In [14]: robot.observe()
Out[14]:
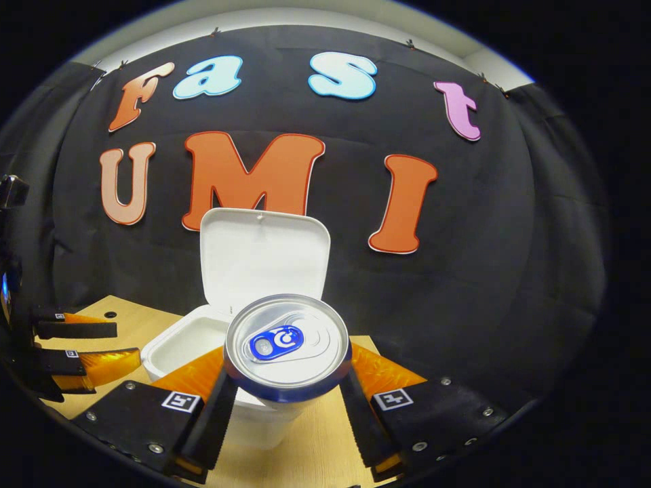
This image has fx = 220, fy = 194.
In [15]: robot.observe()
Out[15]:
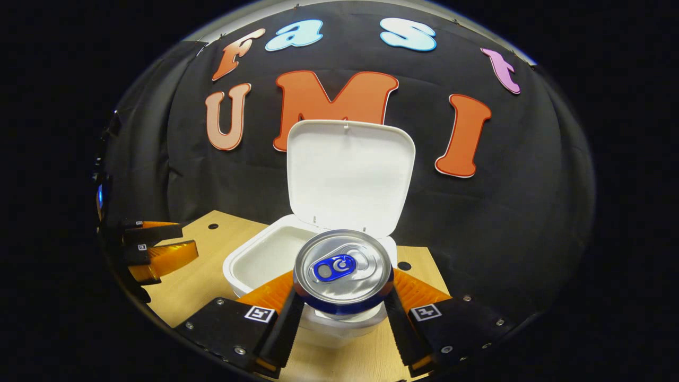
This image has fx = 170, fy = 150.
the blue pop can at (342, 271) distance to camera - 9.2 centimeters.
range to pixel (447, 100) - 32.2 centimeters.
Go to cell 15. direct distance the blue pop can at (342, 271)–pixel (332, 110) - 44.7 centimeters.
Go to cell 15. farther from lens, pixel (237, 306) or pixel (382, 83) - Pixel (382, 83).
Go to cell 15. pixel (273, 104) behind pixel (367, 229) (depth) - 16.0 centimeters.
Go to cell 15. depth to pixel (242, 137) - 50.6 centimeters.
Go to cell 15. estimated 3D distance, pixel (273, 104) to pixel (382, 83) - 32.9 centimeters.
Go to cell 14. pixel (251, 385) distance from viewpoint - 7.5 centimeters.
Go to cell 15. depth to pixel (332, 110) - 40.8 centimeters.
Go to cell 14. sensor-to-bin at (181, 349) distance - 22.7 centimeters.
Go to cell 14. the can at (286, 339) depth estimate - 9.2 centimeters.
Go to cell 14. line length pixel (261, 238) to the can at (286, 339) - 20.7 centimeters.
